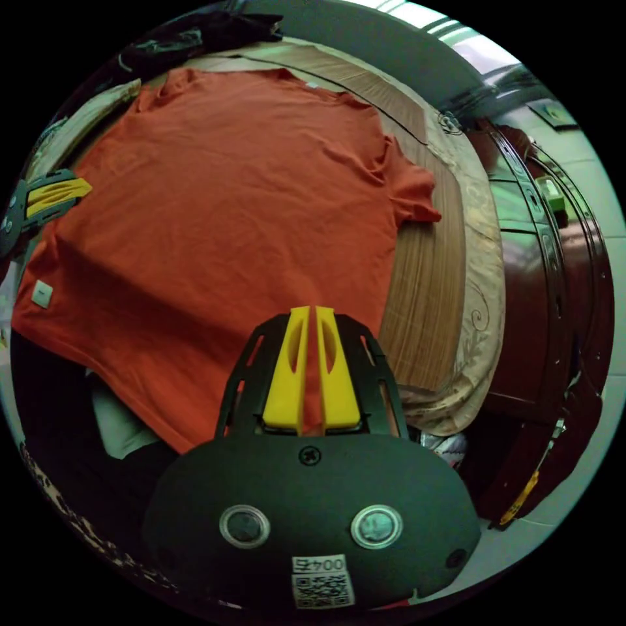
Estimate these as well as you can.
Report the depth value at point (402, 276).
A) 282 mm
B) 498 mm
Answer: A
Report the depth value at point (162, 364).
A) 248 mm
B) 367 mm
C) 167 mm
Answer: C
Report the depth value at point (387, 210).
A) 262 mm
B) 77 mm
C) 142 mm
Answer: A
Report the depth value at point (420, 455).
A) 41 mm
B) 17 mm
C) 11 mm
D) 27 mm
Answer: A
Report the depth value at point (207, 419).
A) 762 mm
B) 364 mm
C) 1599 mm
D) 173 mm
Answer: D
